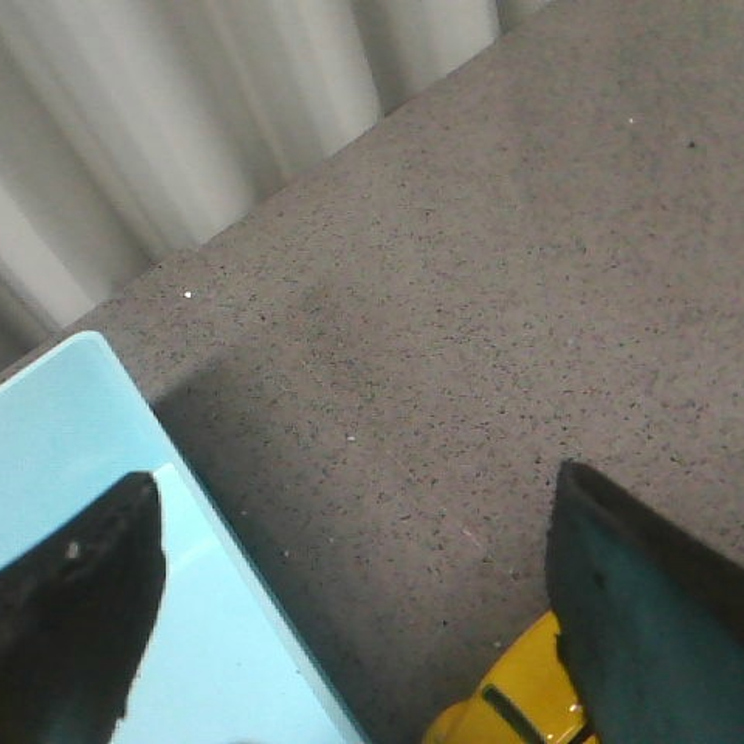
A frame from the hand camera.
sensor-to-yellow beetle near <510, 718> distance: 264 mm
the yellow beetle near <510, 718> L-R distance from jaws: right: 57 mm
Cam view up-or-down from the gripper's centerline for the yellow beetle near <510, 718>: down
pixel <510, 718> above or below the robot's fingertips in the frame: below
